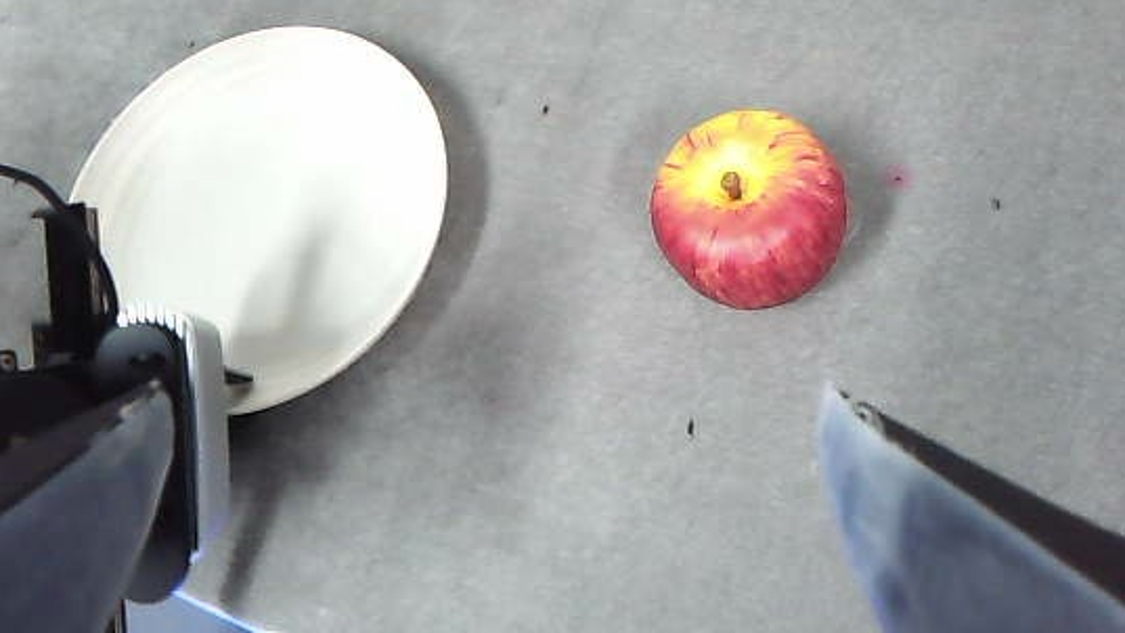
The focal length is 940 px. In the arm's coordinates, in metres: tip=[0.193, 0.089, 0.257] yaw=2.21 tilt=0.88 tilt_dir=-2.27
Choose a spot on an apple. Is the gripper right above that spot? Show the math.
Apple: at (751, 210)
Where the gripper would land: (688, 601)
Gap right in the picture ≈ 0.038 m
Gap up in the picture ≈ 0.121 m
Picture right, in the arm's axes = (cos(yaw), sin(yaw)) = (cos(2.21), sin(2.21)) = (-0.597, 0.803)
Picture up, in the arm's axes = (-sin(yaw), cos(yaw)) = (-0.803, -0.597)
Move = gap right × picture right + gap up × picture up = 0.038 × (-0.597, 0.803) + 0.121 × (-0.803, -0.597) = (-0.120, -0.042) m
Target = tip + move = (0.193, 0.089) + (-0.120, -0.042) = (0.073, 0.047) m
Distance to move = √((-0.120)² + (-0.042)²) = 0.127 m
Lined up (within 0.02 m)? 0.127 ≥ 0.02, so no
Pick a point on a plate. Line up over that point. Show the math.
Plate: at (260, 200)
Where the gripper would land: (688, 601)
Gap right in the picture ≈ -0.197 m
Gap up in the picture ≈ 0.190 m
Picture right, in the arm's axes = (cos(yaw), sin(yaw)) = (cos(2.21), sin(2.21)) = (-0.597, 0.803)
Picture up, in the arm's axes = (-sin(yaw), cos(yaw)) = (-0.803, -0.597)
Move = gap right × picture right + gap up × picture up = -0.197 × (-0.597, 0.803) + 0.190 × (-0.803, -0.597) = (-0.035, -0.272) m
Target = tip + move = (0.193, 0.089) + (-0.035, -0.272) = (0.158, -0.183) m
Distance to move = √((-0.035)² + (-0.272)²) = 0.274 m
Lined up to begin with (within 0.02 m)? 0.274 ≥ 0.02, so no
